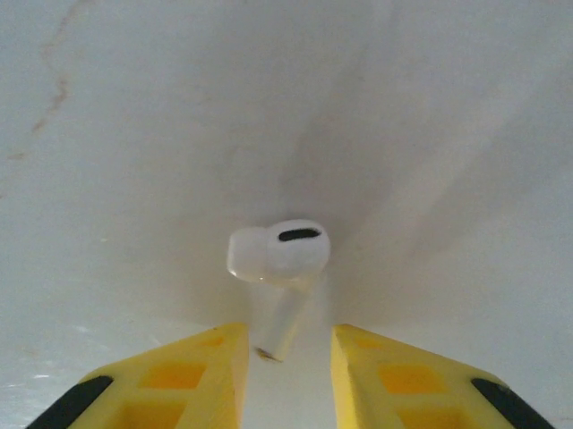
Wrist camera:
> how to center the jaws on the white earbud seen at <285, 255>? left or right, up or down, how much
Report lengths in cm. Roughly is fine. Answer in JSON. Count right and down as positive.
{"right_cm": 0, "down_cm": -3}
